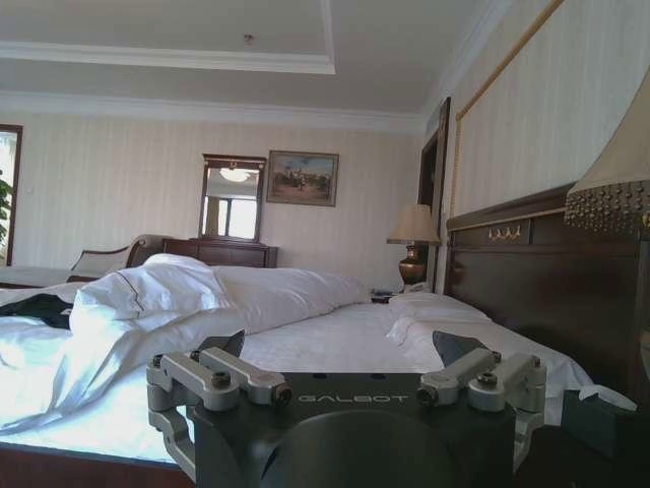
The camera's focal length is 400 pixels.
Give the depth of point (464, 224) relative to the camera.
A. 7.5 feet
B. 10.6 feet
A
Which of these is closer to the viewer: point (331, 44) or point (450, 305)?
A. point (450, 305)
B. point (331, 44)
A
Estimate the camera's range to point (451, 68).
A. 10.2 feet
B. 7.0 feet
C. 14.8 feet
A
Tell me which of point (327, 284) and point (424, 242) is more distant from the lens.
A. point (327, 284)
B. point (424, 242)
B
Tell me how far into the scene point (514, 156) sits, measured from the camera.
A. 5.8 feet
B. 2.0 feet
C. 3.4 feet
A
